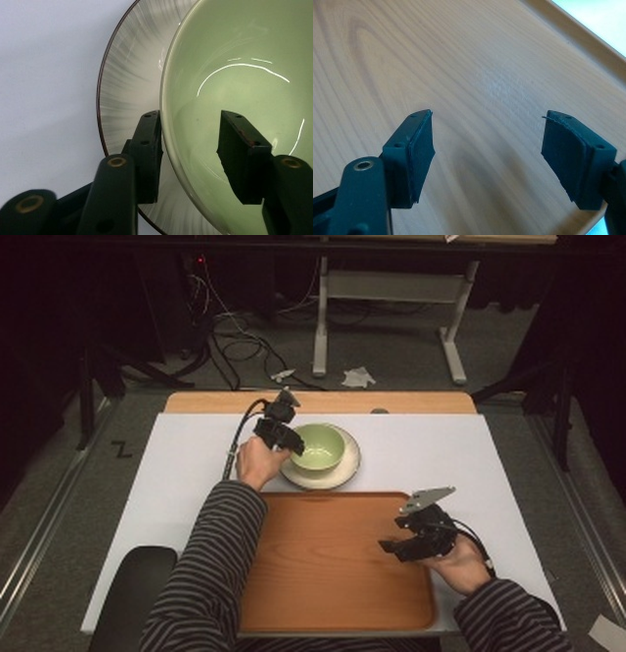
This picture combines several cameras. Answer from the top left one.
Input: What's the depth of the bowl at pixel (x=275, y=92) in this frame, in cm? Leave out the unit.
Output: 17.8
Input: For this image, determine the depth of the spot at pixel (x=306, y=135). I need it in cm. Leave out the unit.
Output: 17.6
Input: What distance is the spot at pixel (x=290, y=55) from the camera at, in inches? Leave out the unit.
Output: 6.6
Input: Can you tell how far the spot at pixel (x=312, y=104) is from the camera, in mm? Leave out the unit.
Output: 174
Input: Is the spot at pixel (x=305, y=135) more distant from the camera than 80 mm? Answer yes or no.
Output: yes
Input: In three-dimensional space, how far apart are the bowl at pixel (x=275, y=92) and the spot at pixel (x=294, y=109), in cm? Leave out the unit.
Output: 2.3
